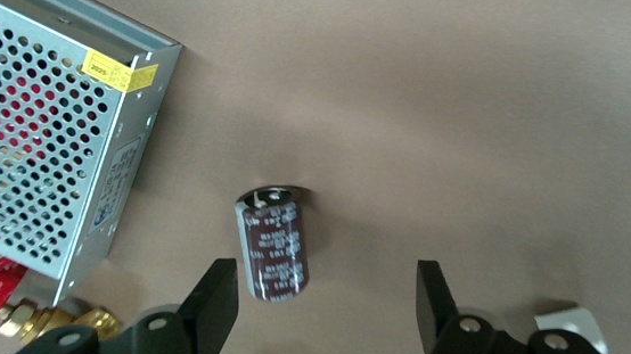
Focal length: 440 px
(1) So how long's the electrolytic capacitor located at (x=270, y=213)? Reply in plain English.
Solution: I'd put the electrolytic capacitor located at (x=270, y=213) at 52 millimetres.
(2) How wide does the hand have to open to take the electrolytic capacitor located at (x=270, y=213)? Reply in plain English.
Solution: I'd say 27 millimetres.
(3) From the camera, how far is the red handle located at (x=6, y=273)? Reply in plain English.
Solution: I'd estimate 219 millimetres.
